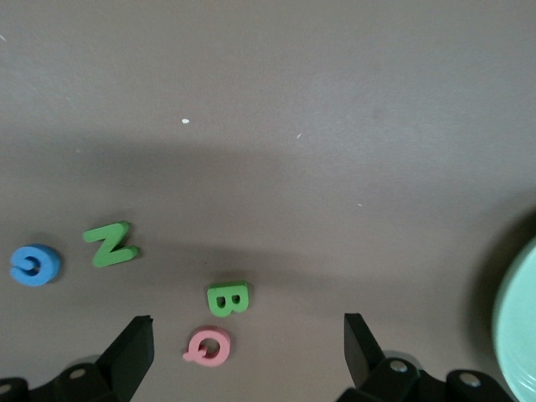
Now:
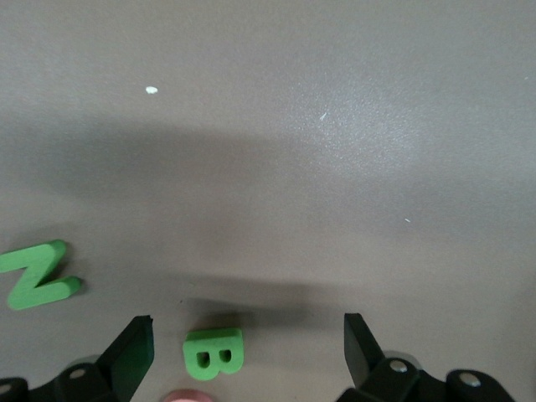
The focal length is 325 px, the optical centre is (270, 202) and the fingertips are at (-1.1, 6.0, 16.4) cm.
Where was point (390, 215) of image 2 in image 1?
[348, 201]
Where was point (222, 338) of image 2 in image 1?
[234, 287]
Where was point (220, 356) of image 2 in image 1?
[232, 299]
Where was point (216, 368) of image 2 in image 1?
[230, 308]
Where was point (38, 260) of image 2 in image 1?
[112, 234]
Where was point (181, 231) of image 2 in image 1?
[205, 214]
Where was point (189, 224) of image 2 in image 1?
[211, 210]
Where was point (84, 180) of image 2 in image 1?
[140, 181]
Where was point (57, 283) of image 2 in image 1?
[124, 249]
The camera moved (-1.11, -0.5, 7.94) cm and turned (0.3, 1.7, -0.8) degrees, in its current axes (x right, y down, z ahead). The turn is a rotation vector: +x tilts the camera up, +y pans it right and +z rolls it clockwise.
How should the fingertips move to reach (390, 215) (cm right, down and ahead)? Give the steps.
Same point in image 1: (348, 201)
Lens distortion: small
Corrected for the turn = (348, 201) rotated by (-0.3, -1.7, 0.8) degrees = (338, 204)
Disparity in x = 338 - 390 = -52 px
Pixels from centre = 338 - 270 = 68 px
Depth = (focal length × move right - pixels from centre × move ahead) / disparity = (325 × (-1.11) - 68 × 7.94) / (-52) = (-360.75 - 539.92) / (-52) = -900.67 / (-52) = 17.3 cm
Right of the camera = (x - centre x) × depth / focal length = (390 - 270) × 17.3 / 325 = 6.4 cm
Down from the camera = (y - centre y) × depth / focal length = (215 - 202) × 17.3 / 325 = 0.7 cm
From the fingertips = (right, down, depth) - fingertips = (6.4, 0.7, 17.3) - (-1.1, 6.0, 16.4) = (7.5, -5.3, 0.9) cm
Is that point where the fingertips would close? no
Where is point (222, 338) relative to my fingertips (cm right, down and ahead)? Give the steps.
Same point in image 1: (234, 287)
Lens distortion: small
Corrected for the turn = (234, 287) rotated by (-0.3, -1.7, 0.8) degrees = (223, 289)
Disparity in y = 289 - 338 = -49 px
Pixels from centre = 289 - 202 = 87 px
Depth = (focal length × move down - pixels from centre × move ahead) / disparity = (325 × (-0.5) - 87 × 7.94) / (-49) = (-162.5 - 690.78) / (-49) = -853.28 / (-49) = 17.4 cm
Right of the camera = (x - centre x) × depth / focal length = (222 - 270) × 17.4 / 325 = -2.6 cm
Down from the camera = (y - centre y) × depth / focal length = (338 - 202) × 17.4 / 325 = 7.3 cm
From the fingertips = (right, down, depth) - fingertips = (-2.6, 7.3, 17.4) - (-1.1, 6.0, 16.4) = (-1.5, 1.3, 1.0) cm
Is that point where the fingertips would close? maybe
